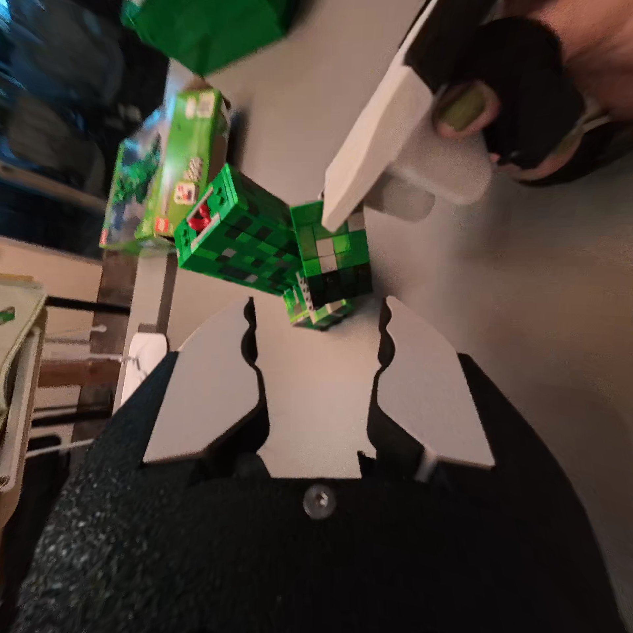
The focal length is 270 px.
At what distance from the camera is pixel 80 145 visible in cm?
230.5

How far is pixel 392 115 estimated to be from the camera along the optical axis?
0.089m

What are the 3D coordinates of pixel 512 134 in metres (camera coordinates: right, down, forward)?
(0.072, -0.067, 0.097)

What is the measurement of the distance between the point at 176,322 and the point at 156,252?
0.481 ft

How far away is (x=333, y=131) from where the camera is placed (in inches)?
11.96

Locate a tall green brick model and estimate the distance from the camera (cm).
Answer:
(239, 239), 17.0 cm

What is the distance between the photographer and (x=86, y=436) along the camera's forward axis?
9.205 feet

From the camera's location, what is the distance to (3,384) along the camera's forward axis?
336mm

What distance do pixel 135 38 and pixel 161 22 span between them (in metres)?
3.456

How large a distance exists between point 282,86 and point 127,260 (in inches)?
121.16

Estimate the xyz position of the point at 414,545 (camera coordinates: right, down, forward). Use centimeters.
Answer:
(1.6, 3.8, 4.4)

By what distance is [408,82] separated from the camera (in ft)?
0.278

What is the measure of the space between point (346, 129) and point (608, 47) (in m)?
0.239

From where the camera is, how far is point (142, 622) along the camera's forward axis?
0.037 metres

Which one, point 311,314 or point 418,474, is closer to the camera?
point 418,474

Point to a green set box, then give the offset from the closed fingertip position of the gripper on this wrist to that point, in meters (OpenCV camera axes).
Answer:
[164,171], offset (-0.226, -0.206, 0.251)

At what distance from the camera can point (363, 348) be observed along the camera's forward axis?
247mm

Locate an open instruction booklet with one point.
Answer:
[14,328]

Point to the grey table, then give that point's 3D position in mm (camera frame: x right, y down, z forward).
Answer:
[479, 308], at (120, -6, 195)

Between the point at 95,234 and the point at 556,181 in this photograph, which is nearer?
the point at 556,181

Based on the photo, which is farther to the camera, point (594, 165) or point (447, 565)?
point (594, 165)
